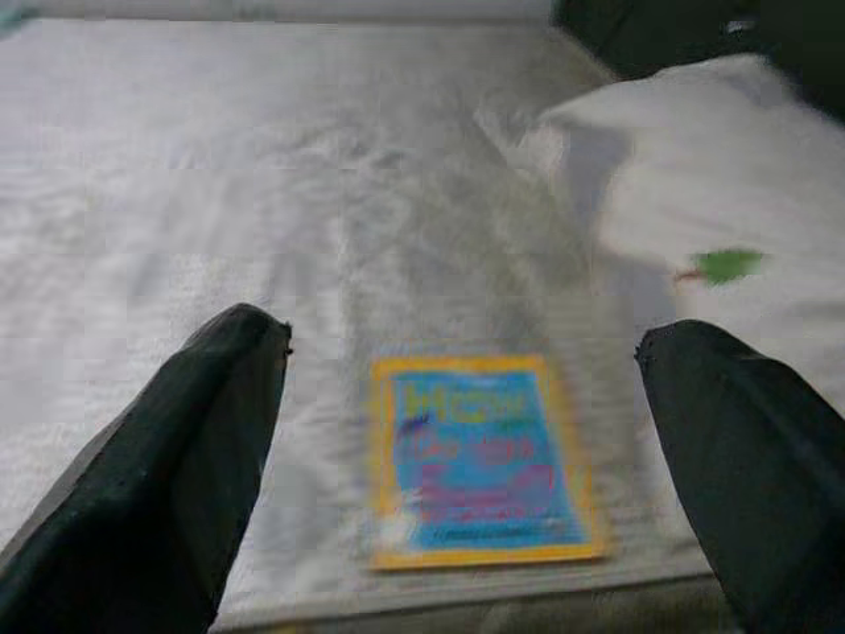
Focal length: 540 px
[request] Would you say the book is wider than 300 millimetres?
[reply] Nope.
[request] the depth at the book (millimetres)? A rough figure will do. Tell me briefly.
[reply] Close to 430 millimetres.
